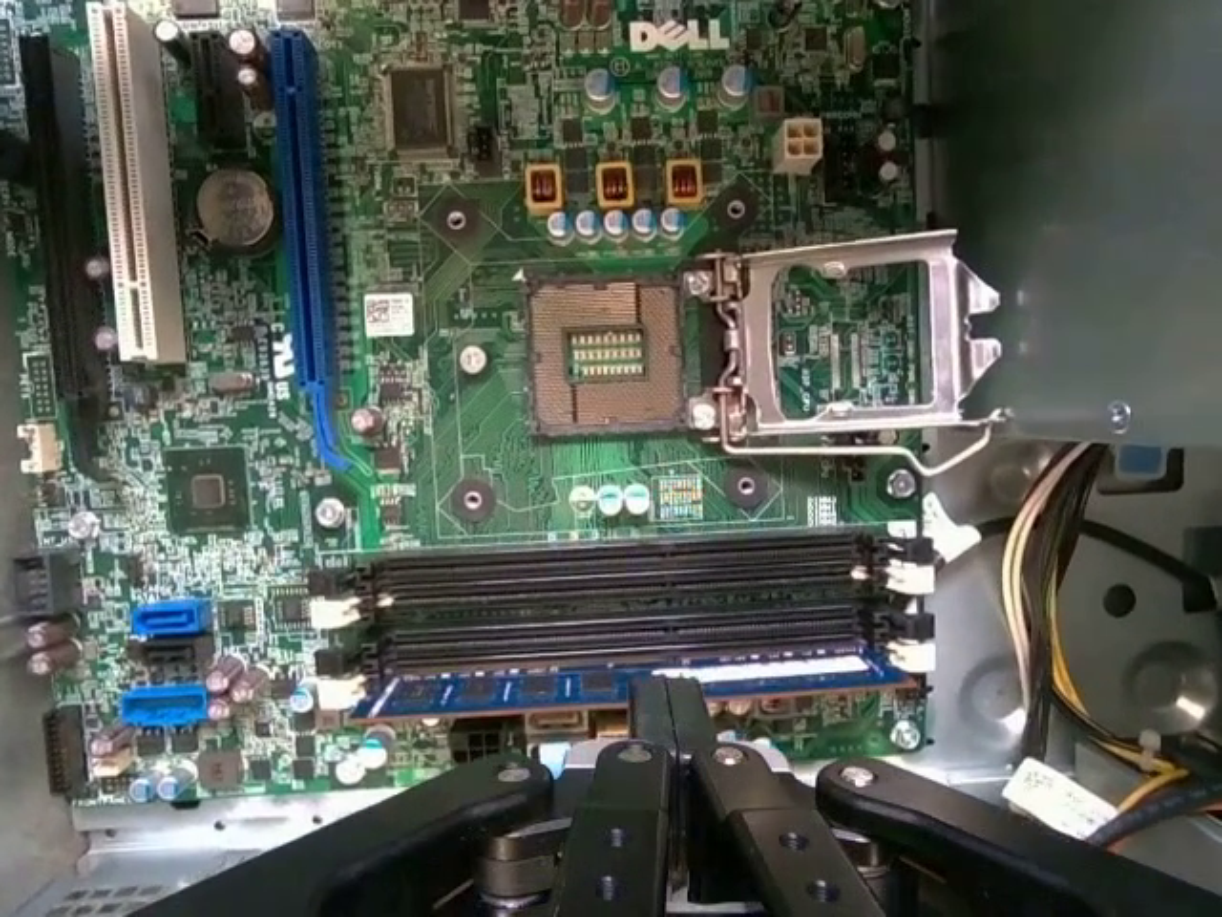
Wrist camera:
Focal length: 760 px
The open CPU socket: which way does the white latches have to move to get there, right or left?
left

If the open CPU socket were slid to the white latches, which way would it move in the image, down or up?
down

width of the open CPU socket more than 130mm? Reply YES or NO.
NO

